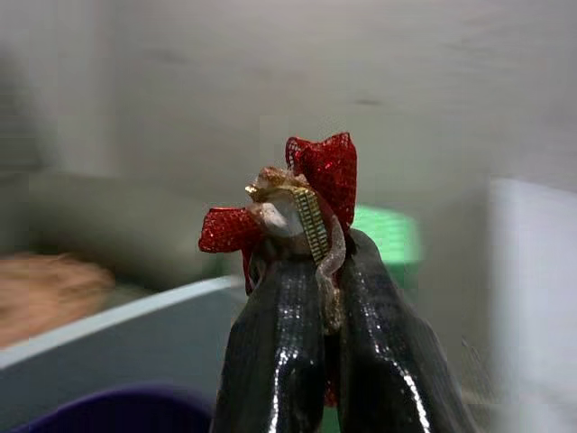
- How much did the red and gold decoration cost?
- Can't tell from the photo.
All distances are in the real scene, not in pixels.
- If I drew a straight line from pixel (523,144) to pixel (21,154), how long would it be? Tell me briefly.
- Straight line: 1200 millimetres.
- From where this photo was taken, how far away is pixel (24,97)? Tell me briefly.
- The camera is 920 millimetres from pixel (24,97).
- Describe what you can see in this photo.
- Two shiny black gripper fingers reach up from the bottom and hold a small decoration with red mesh ribbon and gold trim. Behind them, the background is blurry, with a pale wall, a bright green object, a grey surface with a light edge, and a dark purple rounded shape at the bottom left. A white shape stands on the right side.
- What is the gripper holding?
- A small red and gold ribbon decoration.
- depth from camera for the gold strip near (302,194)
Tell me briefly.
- Close to 79 millimetres.
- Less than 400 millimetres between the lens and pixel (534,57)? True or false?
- false
